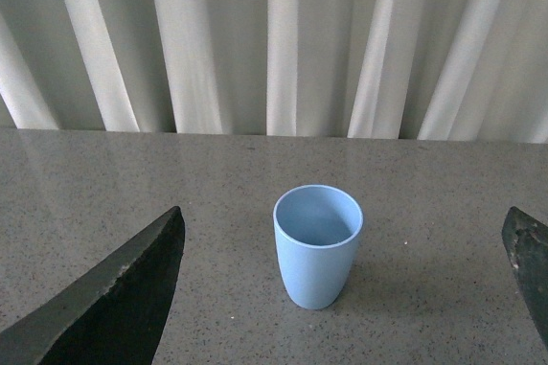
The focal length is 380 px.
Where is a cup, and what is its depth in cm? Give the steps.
Position in the image: (318, 218)
Endpoints: (318, 185), (318, 308)
Size in the image = 308 - 185 = 123 px
Actual size ≈ 11.8 cm
Distance = focal length · actual size / size in the image = 380 · 11.8 / 123 = 36.5 cm
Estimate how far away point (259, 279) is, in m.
0.402
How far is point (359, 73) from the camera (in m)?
0.606
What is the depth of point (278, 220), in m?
0.343
